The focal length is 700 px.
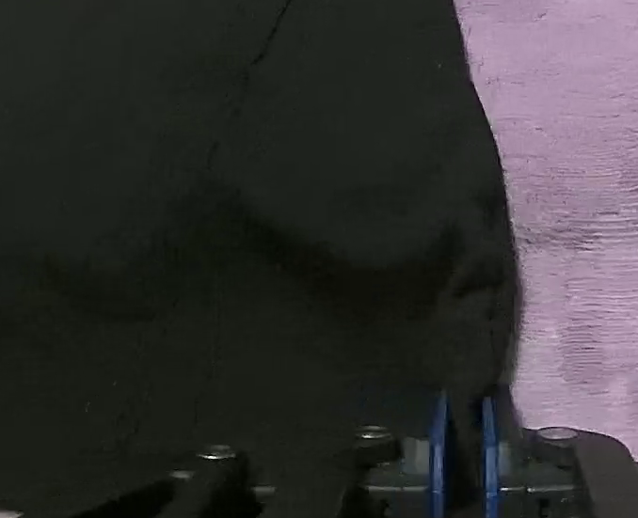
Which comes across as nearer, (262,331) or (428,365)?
(428,365)

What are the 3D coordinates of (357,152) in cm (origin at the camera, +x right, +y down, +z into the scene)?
(1.0, -2.9, 18.8)

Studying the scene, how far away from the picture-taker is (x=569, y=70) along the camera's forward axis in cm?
17.6

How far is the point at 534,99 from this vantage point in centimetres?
17.7

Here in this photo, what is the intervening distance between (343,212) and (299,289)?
0.02m

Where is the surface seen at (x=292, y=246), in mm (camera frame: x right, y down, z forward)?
(-7, -3, 187)

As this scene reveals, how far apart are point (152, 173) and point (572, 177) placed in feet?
0.43

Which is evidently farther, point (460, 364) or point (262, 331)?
point (262, 331)

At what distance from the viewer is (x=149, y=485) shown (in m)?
0.09

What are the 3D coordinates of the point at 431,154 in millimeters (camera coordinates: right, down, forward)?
(28, -27, 176)

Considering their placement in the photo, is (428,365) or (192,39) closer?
(428,365)

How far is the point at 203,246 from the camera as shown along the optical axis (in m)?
0.20

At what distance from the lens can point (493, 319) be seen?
6.35 inches

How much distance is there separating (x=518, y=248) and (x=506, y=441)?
2.99 inches

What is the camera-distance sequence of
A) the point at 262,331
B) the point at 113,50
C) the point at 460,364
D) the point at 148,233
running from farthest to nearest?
the point at 113,50
the point at 148,233
the point at 262,331
the point at 460,364

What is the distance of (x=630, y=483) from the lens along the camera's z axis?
0.256 feet

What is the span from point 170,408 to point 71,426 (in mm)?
36

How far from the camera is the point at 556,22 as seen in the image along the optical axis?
18.5cm

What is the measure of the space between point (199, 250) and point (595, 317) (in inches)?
4.40

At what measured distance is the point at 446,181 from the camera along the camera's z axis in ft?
0.56

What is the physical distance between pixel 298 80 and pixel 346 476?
0.489 ft

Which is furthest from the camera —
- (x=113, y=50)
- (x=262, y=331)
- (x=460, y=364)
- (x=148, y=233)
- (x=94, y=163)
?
(x=113, y=50)

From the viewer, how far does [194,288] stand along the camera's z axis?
7.97 inches
